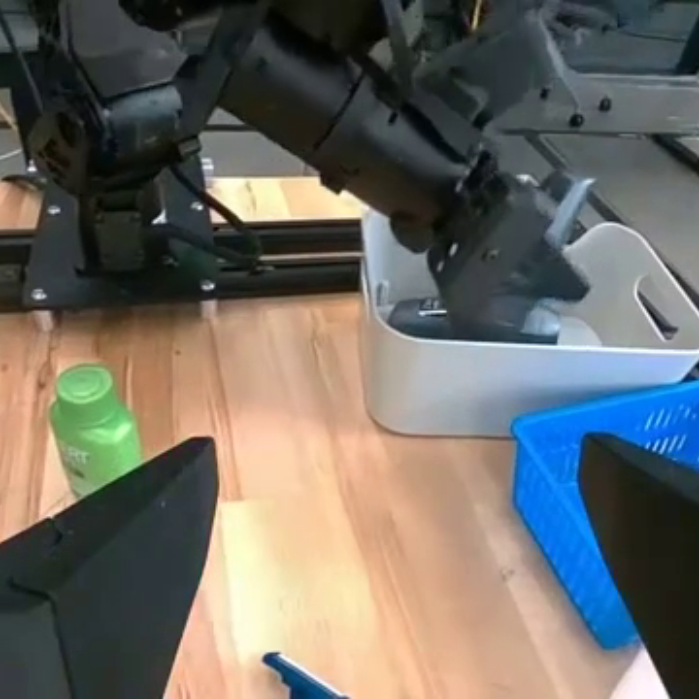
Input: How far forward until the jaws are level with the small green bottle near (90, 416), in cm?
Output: 12.9 cm
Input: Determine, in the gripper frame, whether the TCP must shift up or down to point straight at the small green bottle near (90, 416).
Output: down
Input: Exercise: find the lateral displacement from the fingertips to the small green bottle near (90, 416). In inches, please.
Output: 4.5 in to the left
